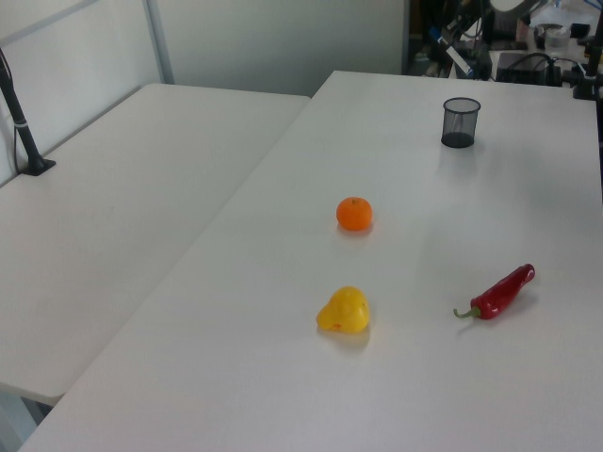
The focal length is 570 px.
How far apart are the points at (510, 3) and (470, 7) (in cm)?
18.9
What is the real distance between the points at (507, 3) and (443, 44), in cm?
29.8
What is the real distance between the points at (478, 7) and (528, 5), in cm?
19.5
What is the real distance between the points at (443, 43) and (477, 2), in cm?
14.6
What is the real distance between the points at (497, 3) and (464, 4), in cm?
17.7
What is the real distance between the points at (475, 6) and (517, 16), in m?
0.172
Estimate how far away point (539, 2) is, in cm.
100.8
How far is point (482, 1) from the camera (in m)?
1.188
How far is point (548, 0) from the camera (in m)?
1.053
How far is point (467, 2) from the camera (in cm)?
120.8
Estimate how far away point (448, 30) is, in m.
1.252
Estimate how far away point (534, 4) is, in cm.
101.6
